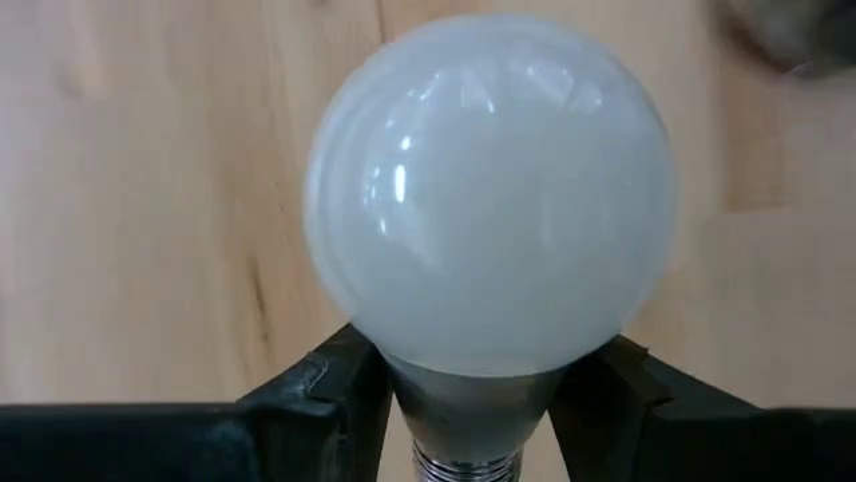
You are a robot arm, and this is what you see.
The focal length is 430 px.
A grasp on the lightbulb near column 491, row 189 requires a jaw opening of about 54 millimeters.
